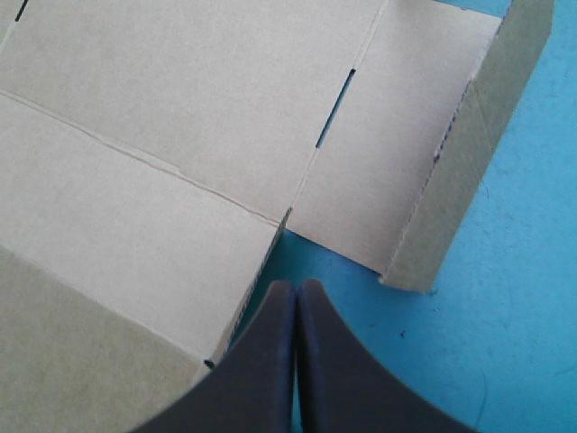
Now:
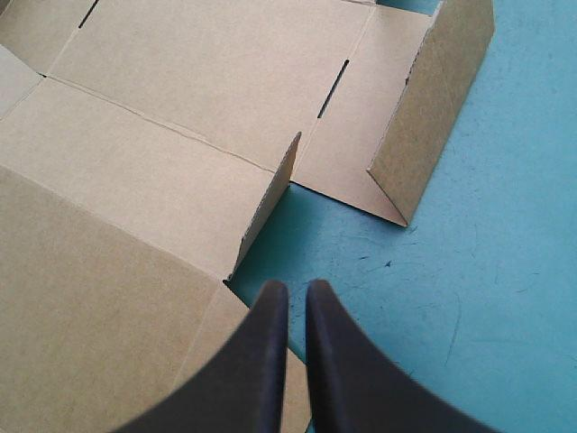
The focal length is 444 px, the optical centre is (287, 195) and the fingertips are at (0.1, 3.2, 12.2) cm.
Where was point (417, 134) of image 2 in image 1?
[446, 205]
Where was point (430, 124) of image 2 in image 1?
[462, 184]
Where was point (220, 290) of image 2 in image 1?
[201, 371]
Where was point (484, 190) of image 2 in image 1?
[523, 246]
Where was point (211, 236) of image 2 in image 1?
[189, 303]
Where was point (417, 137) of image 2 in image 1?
[445, 207]
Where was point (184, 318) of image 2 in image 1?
[161, 401]
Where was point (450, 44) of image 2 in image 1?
[496, 84]
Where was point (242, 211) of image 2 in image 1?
[225, 269]
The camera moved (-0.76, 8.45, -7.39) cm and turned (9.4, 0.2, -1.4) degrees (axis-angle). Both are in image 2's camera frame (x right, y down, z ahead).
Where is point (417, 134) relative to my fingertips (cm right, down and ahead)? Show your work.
In image 1: (446, 205)
Lens distortion: small
With the camera's turn undone = (446, 205) rotated by (-9.4, -0.2, 1.4) degrees = (446, 283)
Shift in y = 283 - 134 = 149 px
Pixels from centre = 283 - 195 = 88 px
Depth = (focal length · move down - pixels from centre · move ahead) / shift = (444 · 8.45 - 88 · (-7.39)) / 149 = (3751.8 - (-650.32)) / 149 = 4402.12 / 149 = 29.5 cm
Right of the camera = (x - centre x) · depth / focal length = (417 - 287) · 29.5 / 444 = 8.6 cm
Down from the camera = (y - centre y) · depth / focal length = (134 - 195) · 29.5 / 444 = -4.1 cm
Offset = (right, down, depth) - fingertips = (8.6, -4.1, 29.5) - (0.1, 3.2, 12.2) = (8.5, -7.3, 17.3) cm
Between the fingers? no
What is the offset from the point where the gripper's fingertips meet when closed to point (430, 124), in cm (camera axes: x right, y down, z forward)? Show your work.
In image 1: (462, 184)
Lens distortion: small
With the camera's turn undone = (462, 184) rotated by (-9.4, -0.2, 1.4) degrees = (461, 262)
Shift in y = 262 - 124 = 138 px
Pixels from centre = 262 - 195 = 67 px
Depth = (focal length · move down - pixels from centre · move ahead) / shift = (444 · 8.45 - 67 · (-7.39)) / 138 = (3751.8 - (-495.13)) / 138 = 4246.93 / 138 = 30.8 cm
Right of the camera = (x - centre x) · depth / focal length = (430 - 287) · 30.8 / 444 = 9.9 cm
Down from the camera = (y - centre y) · depth / focal length = (124 - 195) · 30.8 / 444 = -4.9 cm
Offset = (right, down, depth) - fingertips = (9.9, -4.9, 30.8) - (0.1, 3.2, 12.2) = (9.8, -8.1, 18.6) cm
Between the fingers? no
